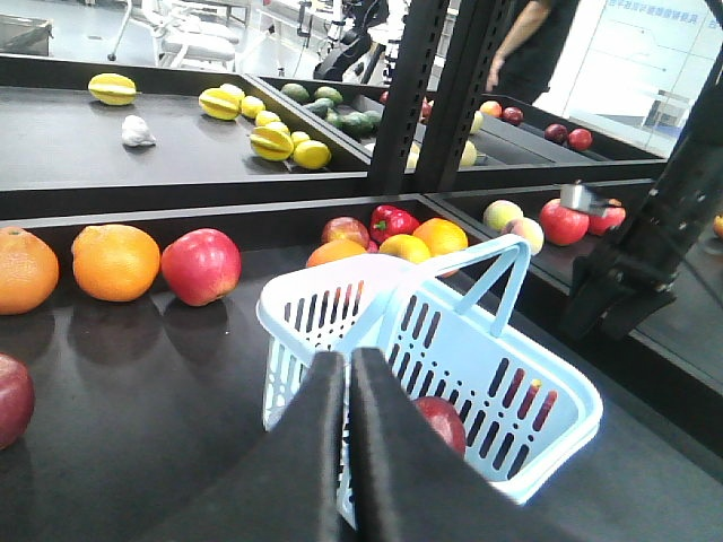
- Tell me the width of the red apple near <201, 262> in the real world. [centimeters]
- Best guess: 9.2cm.
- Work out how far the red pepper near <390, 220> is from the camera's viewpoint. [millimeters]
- The camera is 944mm from the red pepper near <390, 220>.
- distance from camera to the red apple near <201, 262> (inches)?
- 26.3in, roughly.
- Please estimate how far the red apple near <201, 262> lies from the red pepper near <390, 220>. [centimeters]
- Somewhere around 37.7cm.
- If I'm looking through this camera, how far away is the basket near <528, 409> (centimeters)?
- Roughly 52.8cm.
